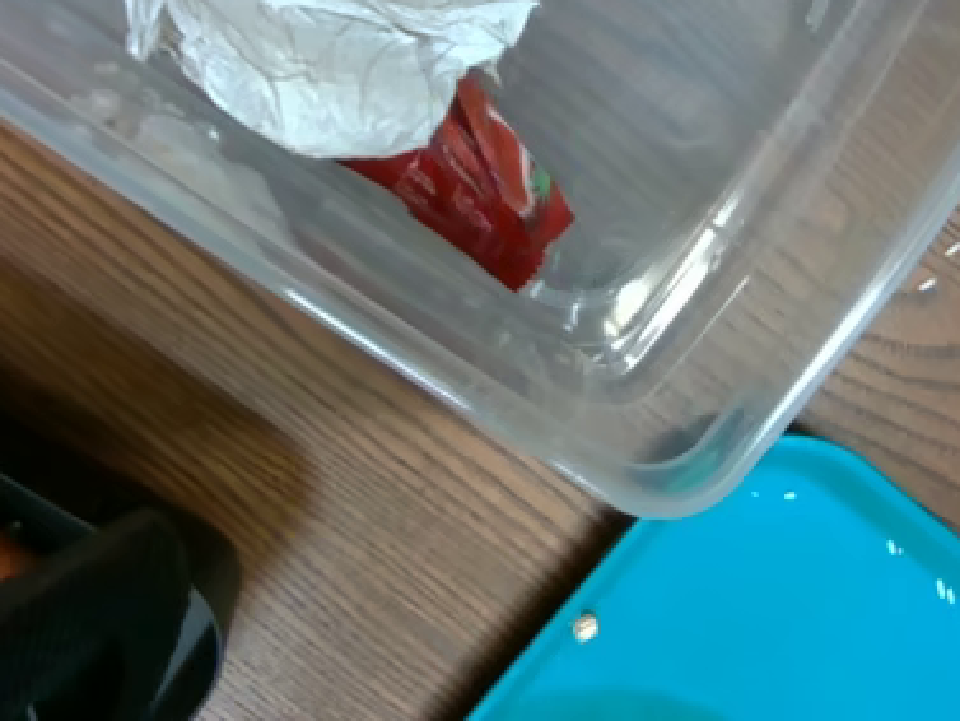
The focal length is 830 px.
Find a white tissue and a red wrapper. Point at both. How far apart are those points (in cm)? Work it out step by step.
White tissue: at (329, 36), depth ≈ 19.8 cm
Red wrapper: at (469, 184), depth ≈ 22.7 cm
Gap across the image ≈ 4.4 cm
Depth gap = 22.7 - 19.8 = 2.9 cm
Total distance = √(gap across the image² + depth gap²) = √(4.4² + 2.9²) = 5.3 cm
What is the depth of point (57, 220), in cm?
24.7
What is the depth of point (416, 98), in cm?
21.3
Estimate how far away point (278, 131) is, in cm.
20.7
